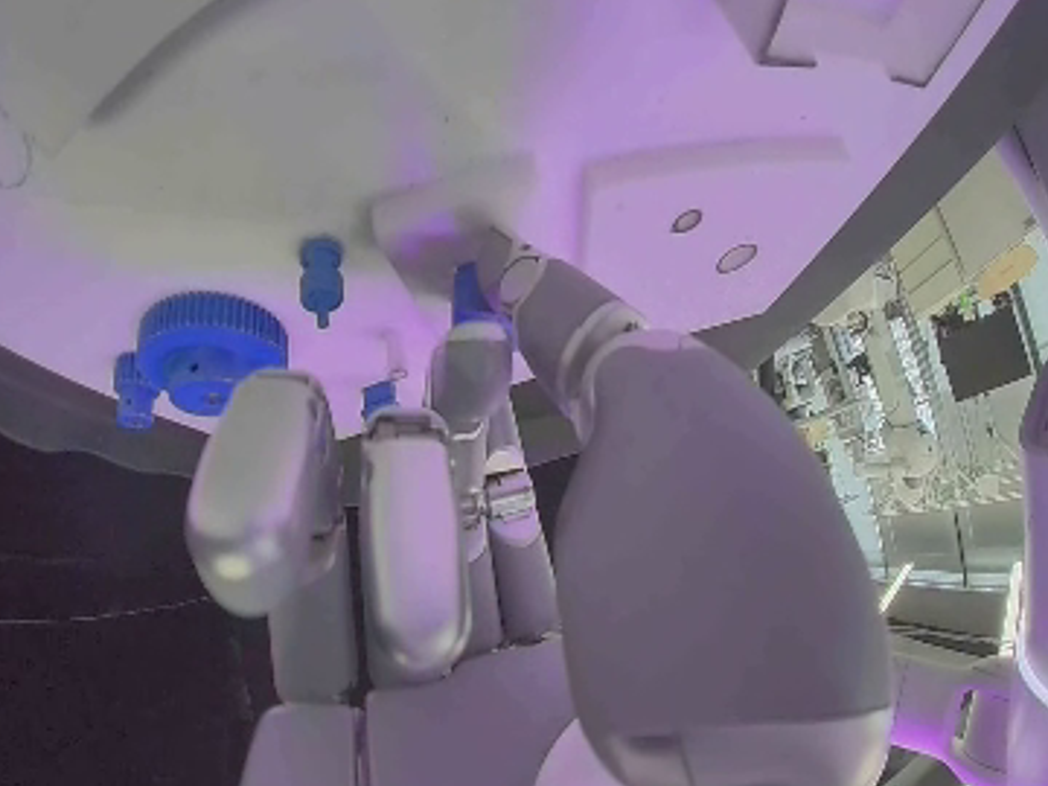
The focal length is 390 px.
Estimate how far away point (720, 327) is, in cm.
29.9
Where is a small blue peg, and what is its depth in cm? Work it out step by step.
Position in the image: (321, 263)
Opposite edges: (320, 237), (320, 327)
Size in pixels = 327 - 237 = 90 px
True size: about 2.3 cm
Distance = focal length * true size / size in pixels = 390 * 2.3 / 90 = 10.0 cm
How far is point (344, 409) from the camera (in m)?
0.22
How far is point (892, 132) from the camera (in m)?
0.12
